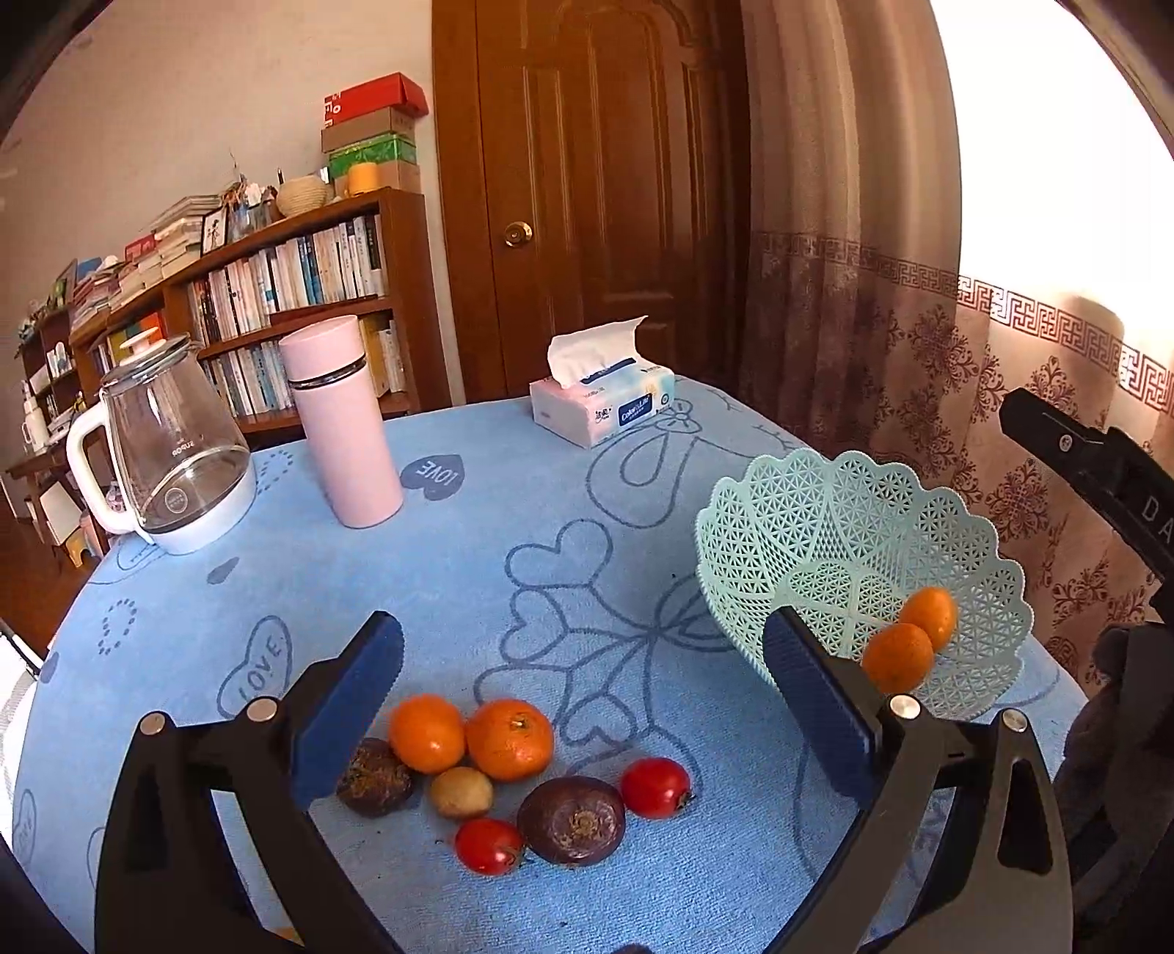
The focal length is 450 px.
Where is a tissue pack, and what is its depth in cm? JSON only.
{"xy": [602, 401], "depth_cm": 41.5}
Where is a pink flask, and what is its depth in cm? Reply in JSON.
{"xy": [342, 423], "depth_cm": 29.6}
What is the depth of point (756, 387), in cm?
101.1
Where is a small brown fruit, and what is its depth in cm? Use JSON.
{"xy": [461, 791], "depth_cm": 15.2}
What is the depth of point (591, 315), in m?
1.173
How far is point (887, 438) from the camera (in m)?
0.781
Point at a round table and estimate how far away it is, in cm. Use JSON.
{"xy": [221, 588], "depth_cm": 26.7}
